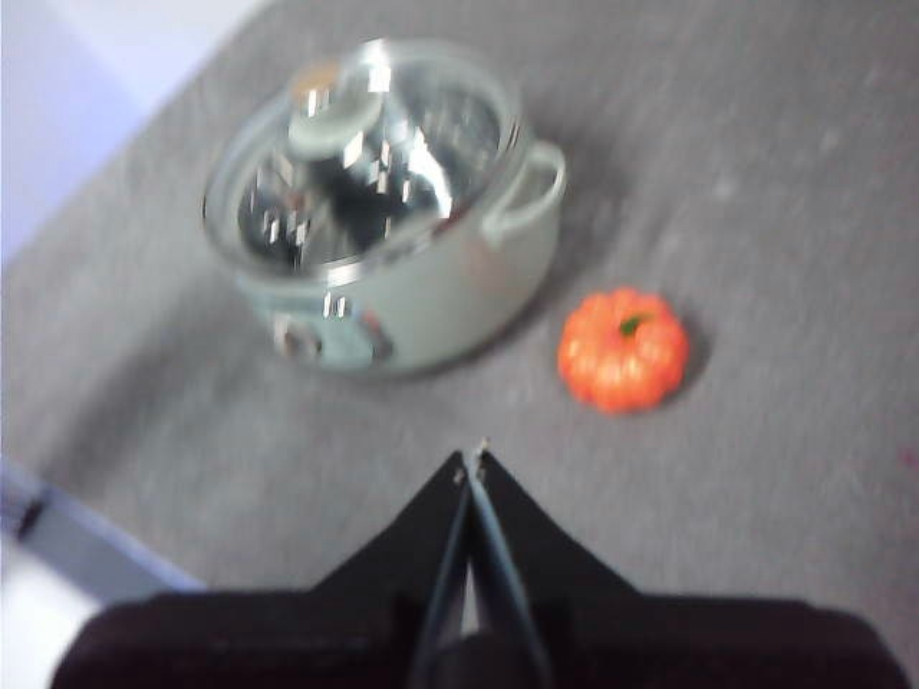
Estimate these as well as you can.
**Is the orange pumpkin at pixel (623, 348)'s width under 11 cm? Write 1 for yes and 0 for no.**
1

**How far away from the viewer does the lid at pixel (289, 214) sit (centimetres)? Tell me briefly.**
Roughly 53 cm.

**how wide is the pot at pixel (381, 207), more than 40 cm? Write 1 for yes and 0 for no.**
0

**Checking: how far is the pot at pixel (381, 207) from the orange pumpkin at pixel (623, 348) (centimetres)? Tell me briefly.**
The distance is about 27 cm.

